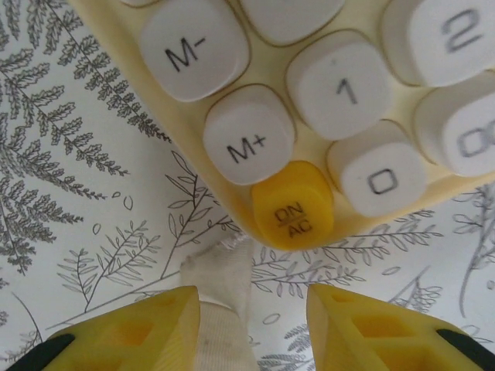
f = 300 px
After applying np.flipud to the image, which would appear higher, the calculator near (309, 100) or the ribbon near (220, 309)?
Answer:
the ribbon
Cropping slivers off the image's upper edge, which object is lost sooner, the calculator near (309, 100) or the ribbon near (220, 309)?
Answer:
the calculator
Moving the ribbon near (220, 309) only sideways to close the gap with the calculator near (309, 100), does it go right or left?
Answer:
right
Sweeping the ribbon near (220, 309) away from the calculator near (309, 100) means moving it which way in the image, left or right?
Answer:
left
